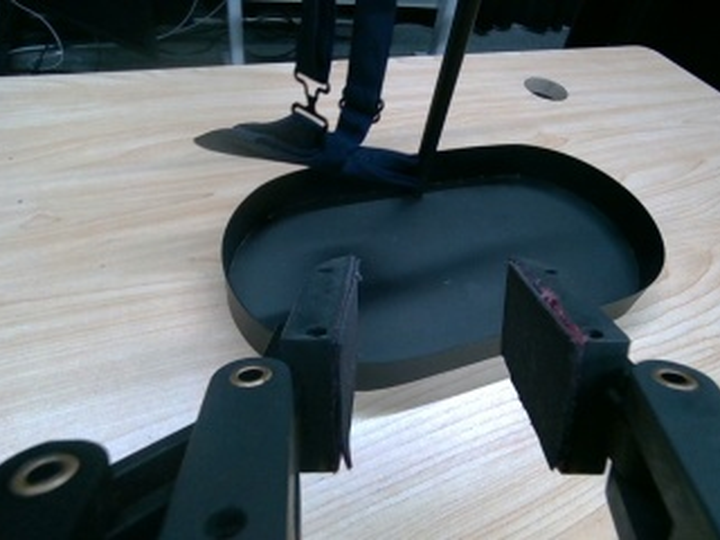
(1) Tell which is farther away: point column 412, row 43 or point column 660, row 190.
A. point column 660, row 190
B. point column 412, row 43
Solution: B. point column 412, row 43
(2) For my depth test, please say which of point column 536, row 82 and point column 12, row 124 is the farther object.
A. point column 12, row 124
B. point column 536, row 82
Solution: B. point column 536, row 82
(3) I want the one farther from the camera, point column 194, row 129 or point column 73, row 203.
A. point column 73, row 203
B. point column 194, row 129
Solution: B. point column 194, row 129
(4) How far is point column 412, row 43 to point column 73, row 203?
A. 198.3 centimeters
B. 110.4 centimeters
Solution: A. 198.3 centimeters
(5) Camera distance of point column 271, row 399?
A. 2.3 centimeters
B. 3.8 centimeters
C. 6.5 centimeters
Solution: C. 6.5 centimeters
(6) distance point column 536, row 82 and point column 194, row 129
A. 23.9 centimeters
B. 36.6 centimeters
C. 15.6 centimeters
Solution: B. 36.6 centimeters
